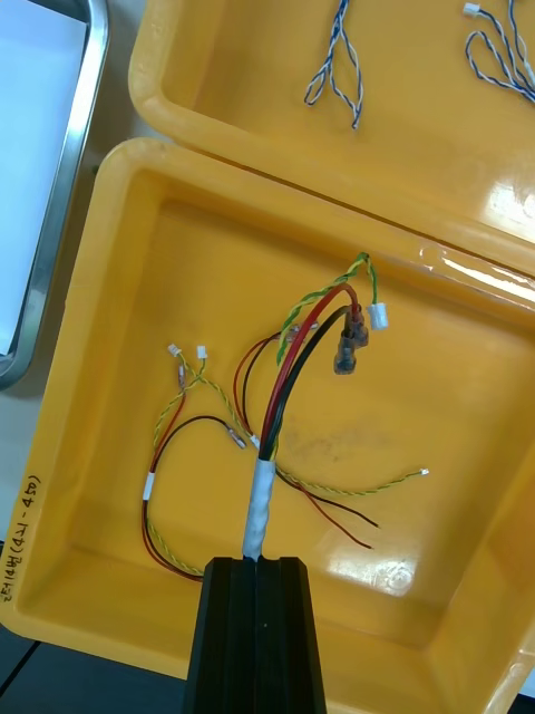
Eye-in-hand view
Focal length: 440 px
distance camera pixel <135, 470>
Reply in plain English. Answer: About 12.6 inches.
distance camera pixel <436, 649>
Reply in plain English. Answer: About 13.7 inches.
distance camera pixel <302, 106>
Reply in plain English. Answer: About 10.5 inches.
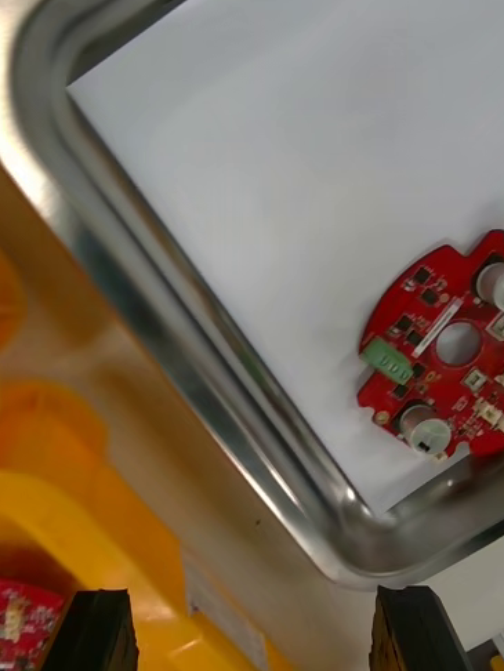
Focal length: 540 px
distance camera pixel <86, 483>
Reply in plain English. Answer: About 6.7 inches.
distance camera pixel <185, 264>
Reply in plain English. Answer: About 7.4 inches.
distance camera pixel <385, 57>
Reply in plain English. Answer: About 6.9 inches.
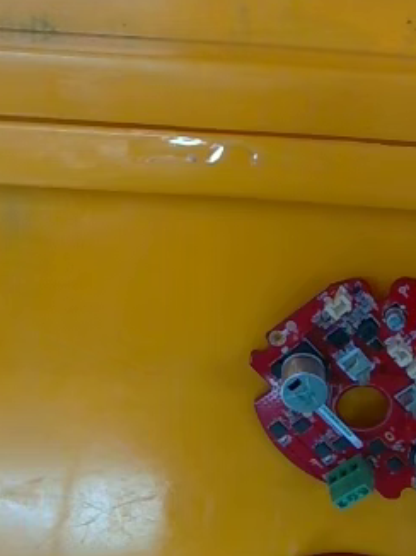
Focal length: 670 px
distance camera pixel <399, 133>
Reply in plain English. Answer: About 6.2 inches.
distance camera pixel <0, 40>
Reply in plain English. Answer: About 8.4 inches.
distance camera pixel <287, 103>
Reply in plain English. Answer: About 6.2 inches.
